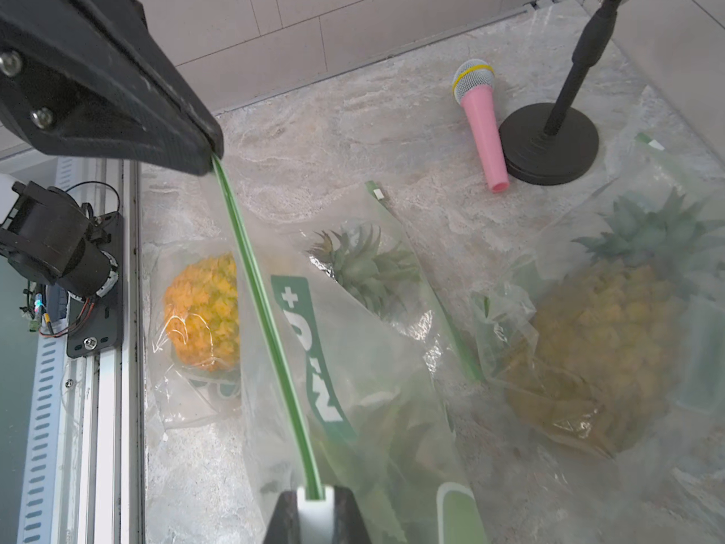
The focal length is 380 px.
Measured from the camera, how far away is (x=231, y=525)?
35.5 cm

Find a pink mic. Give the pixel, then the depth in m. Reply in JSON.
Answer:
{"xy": [483, 124], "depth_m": 0.516}

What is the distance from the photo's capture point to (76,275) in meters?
0.421

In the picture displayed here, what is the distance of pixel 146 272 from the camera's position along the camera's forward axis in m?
0.491

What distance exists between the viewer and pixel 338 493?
0.087m

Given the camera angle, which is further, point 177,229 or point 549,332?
point 177,229

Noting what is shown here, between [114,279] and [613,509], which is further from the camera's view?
[114,279]

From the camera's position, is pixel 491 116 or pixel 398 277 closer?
pixel 398 277

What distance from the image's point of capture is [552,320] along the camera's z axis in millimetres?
328

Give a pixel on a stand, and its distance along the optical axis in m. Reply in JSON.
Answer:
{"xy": [550, 144], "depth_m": 0.515}

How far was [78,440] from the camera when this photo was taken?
392 millimetres

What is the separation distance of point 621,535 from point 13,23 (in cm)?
48.7

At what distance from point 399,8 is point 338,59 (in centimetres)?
12.1

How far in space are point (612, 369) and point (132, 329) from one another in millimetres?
504

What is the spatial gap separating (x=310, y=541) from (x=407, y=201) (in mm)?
462

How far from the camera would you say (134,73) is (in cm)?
11.4

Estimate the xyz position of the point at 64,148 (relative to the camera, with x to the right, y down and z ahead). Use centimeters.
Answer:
(-12.2, -4.7, 14.3)

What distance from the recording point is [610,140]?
53.5 centimetres

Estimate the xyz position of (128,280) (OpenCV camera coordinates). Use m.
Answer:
(-0.321, 0.011, 0.481)
